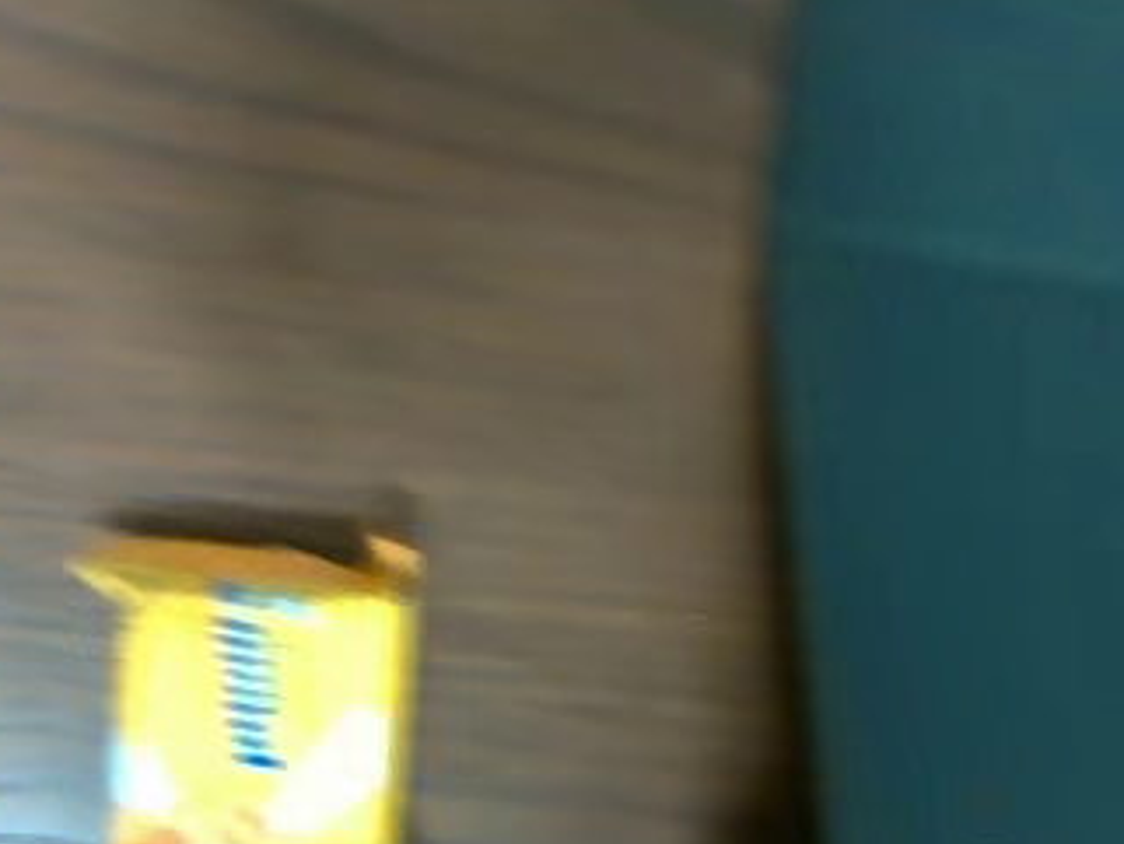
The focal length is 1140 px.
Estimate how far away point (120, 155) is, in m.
0.222
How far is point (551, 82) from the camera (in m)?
0.233
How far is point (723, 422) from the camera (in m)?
0.240
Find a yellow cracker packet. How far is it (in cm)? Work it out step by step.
Position in the image: (264, 684)
Endpoints: (116, 714), (407, 729)
Size in the image = √((407 - 116)² + (729 - 714)²) = 291 px
Real size ≈ 5.2 cm
Depth = focal length × real size / size in the image = 1140 × 5.2 / 291 = 20.4 cm
